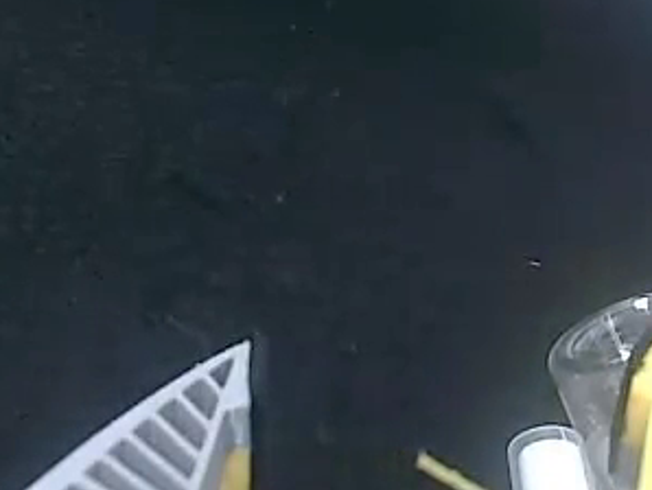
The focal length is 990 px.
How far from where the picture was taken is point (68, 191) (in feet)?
0.730

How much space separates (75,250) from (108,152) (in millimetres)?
29

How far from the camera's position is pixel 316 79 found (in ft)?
0.902

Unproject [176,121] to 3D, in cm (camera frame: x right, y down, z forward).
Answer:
(-3.7, -3.0, 24.6)

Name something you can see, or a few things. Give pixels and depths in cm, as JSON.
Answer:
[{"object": "bottles", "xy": [594, 379], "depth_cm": 22.3}]

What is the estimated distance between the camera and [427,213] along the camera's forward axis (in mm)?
262

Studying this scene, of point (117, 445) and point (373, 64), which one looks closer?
point (117, 445)

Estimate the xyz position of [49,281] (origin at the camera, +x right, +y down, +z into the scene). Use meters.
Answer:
(-0.057, 0.007, 0.208)

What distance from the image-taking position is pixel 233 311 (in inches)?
8.70

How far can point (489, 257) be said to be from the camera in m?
0.262

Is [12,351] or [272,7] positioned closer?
[12,351]

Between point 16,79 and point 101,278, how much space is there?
2.19 inches

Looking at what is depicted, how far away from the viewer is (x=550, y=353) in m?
0.250

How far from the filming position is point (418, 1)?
315 millimetres

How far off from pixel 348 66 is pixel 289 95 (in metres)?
0.025

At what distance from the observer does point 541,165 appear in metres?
0.292

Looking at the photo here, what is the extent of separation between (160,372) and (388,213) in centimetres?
7.9

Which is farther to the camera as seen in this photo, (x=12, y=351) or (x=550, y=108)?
(x=550, y=108)
